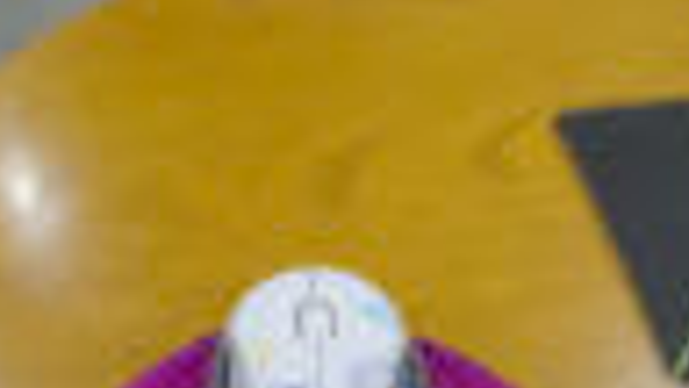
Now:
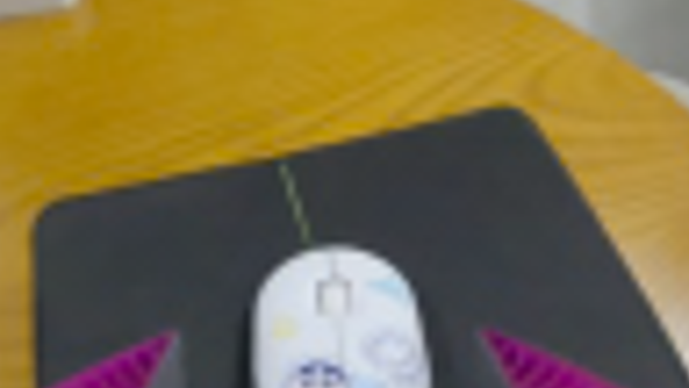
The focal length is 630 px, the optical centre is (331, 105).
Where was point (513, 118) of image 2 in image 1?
out of view
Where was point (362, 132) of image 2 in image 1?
out of view
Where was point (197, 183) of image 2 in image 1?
[645, 105]
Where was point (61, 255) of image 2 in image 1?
[577, 139]
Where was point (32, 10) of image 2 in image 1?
out of view
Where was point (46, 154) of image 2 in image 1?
[530, 78]
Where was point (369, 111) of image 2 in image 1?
out of view
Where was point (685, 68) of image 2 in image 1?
out of view
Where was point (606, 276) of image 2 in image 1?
out of view
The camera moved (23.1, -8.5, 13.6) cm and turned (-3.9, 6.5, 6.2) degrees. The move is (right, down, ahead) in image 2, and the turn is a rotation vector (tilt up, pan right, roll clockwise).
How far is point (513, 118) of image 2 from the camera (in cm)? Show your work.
In image 1: out of view, so can't triangulate
Depth ≈ 31.3 cm
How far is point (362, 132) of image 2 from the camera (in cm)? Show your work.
In image 1: out of view, so can't triangulate
Depth ≈ 30.8 cm
